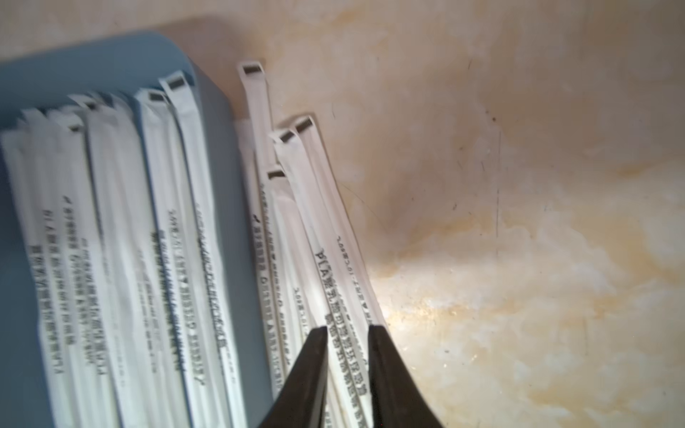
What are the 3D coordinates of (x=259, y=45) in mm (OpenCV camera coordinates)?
(-51, -98, 150)

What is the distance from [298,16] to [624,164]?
0.668 feet

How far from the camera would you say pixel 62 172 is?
6.30 inches

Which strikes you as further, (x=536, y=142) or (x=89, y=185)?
(x=89, y=185)

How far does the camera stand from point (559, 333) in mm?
142

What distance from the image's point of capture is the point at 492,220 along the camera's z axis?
0.143m

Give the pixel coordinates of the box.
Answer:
(218, 214)

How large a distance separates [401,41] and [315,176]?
0.090m

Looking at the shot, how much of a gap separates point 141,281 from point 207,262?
0.168 feet

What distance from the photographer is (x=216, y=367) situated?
0.519 feet

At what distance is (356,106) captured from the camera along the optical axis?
147 mm

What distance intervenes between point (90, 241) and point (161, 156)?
7.7cm

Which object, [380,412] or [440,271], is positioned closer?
[380,412]

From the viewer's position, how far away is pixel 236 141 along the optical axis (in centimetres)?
15.1

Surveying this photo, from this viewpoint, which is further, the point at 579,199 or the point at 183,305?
the point at 183,305

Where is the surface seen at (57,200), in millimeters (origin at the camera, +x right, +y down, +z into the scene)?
(-192, -8, 162)

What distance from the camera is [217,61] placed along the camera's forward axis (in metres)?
0.154

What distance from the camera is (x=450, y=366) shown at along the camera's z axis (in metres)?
0.151
